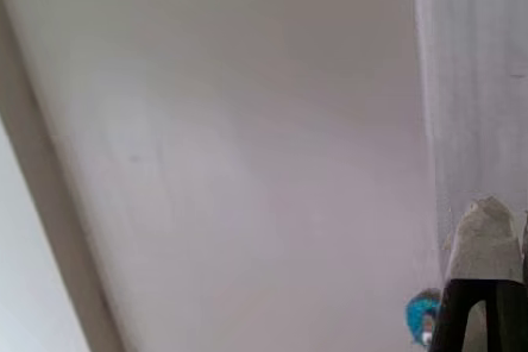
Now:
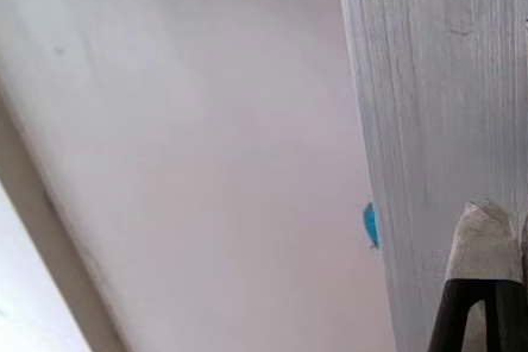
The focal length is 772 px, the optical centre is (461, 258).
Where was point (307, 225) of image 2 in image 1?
[350, 321]
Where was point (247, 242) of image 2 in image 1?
[292, 339]
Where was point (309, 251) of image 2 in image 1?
[351, 347]
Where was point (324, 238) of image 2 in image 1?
[365, 334]
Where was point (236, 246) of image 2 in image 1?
[280, 344]
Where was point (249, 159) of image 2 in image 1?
[299, 259]
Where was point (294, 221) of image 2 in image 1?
[338, 318]
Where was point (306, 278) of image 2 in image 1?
out of view
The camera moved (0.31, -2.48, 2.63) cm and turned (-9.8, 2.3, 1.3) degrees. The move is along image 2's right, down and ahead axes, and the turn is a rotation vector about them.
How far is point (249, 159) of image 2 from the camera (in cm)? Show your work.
In image 1: (299, 259)
Lens distortion: small
With the camera's turn undone = (299, 259) rotated by (9.8, -2.3, -1.3) degrees = (262, 129)
Shift in y = 129 - 159 = -30 px
Pixels from centre = 129 - 258 = -129 px
Depth = (focal length · move down - pixels from centre · move ahead) / shift = (772 · (-2.48) - (-129) · 2.63) / (-30) = (-1914.56 - (-339.27)) / (-30) = -1575.29 / (-30) = 52.5 cm
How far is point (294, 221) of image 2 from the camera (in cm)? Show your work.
In image 1: (338, 318)
Lens distortion: small
With the camera's turn undone = (338, 318) rotated by (9.8, -2.3, -1.3) degrees = (306, 189)
Shift in y = 189 - 221 = -32 px
Pixels from centre = 189 - 258 = -69 px
Depth = (focal length · move down - pixels from centre · move ahead) / shift = (772 · (-2.48) - (-69) · 2.63) / (-32) = (-1914.56 - (-181.47)) / (-32) = -1733.09 / (-32) = 54.2 cm
